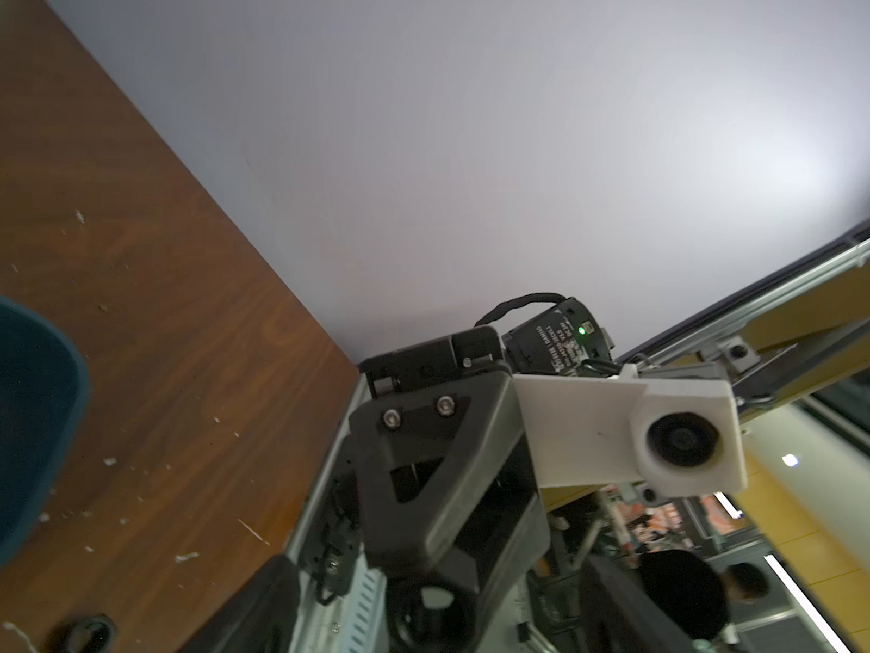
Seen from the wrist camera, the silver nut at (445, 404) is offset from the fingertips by 4 millimeters to the right.
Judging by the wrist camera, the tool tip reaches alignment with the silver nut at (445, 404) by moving up.
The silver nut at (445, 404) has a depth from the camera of 133 millimeters.
